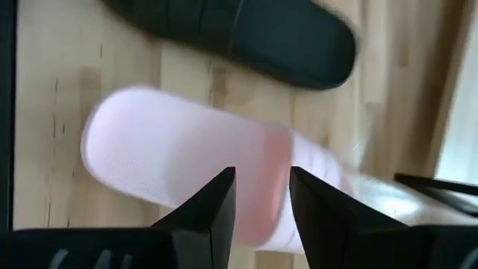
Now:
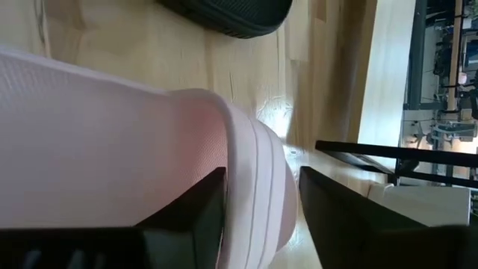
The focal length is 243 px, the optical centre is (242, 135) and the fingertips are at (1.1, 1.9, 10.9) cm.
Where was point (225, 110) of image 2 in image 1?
[291, 139]
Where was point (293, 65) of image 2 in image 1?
[368, 107]
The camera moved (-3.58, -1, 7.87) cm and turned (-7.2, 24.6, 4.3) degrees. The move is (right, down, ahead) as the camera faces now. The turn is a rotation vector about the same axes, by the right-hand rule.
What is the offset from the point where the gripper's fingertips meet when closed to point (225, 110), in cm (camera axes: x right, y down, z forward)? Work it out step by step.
In image 1: (291, 139)
Lens distortion: small
With the camera's turn undone = (291, 139) rotated by (7.2, -24.6, -4.3) degrees = (184, 108)
Parallax in x = 184 − 225 = -41 px
Pixels from centre = 184 − 242 = -58 px
Depth = (focal length × move right − pixels from centre × move ahead) ÷ parallax = (243 × (-3.58) − (-58) × 7.87) ÷ (-41) = (-869.94 − (-456.46)) ÷ (-41) = -413.48 ÷ (-41) = 10.1 cm
Right of the camera = (x − centre x) × depth ÷ focal length = (225 − 242) × 10.1 ÷ 243 = -0.7 cm
Down from the camera = (y − centre y) × depth ÷ focal length = (110 − 135) × 10.1 ÷ 243 = -1.0 cm
Offset = (right, down, depth) − fingertips = (-0.7, -1.0, 10.1) − (1.1, 1.9, 10.9) = (-1.8, -2.9, -0.8) cm
Between the fingers? no
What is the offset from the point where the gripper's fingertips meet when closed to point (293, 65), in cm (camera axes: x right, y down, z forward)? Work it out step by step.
In image 1: (368, 107)
Lens distortion: small
With the camera's turn undone = (368, 107) rotated by (7.2, -24.6, -4.3) degrees = (252, 75)
Parallax in x = 252 − 293 = -41 px
Pixels from centre = 252 − 242 = 10 px
Depth = (focal length × move right − pixels from centre × move ahead) ÷ parallax = (243 × (-3.58) − 10 × 7.87) ÷ (-41) = (-869.94 − 78.7) ÷ (-41) = -948.64 ÷ (-41) = 23.1 cm
Right of the camera = (x − centre x) × depth ÷ focal length = (293 − 242) × 23.1 ÷ 243 = 4.8 cm
Down from the camera = (y − centre y) × depth ÷ focal length = (65 − 135) × 23.1 ÷ 243 = -6.7 cm
Offset = (right, down, depth) − fingertips = (4.8, -6.7, 23.1) − (1.1, 1.9, 10.9) = (3.7, -8.6, 12.2) cm
Between the fingers? no
